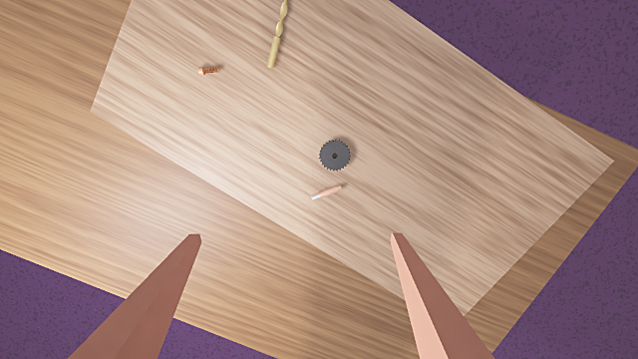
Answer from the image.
From this vantage point, how far off is the bolt located at (207,70)? Answer: About 0.359m.
From this vantage point, how far off is the plug located at (327,191)? Answer: About 0.390m.
From this vantage point, how far off is point (185,296)? Answer: About 0.462m.
From this vantage point, how far off is the gear located at (332,150)? Answer: About 0.375m.
From this vantage point, how far off is point (254,191)? Answer: About 0.406m.
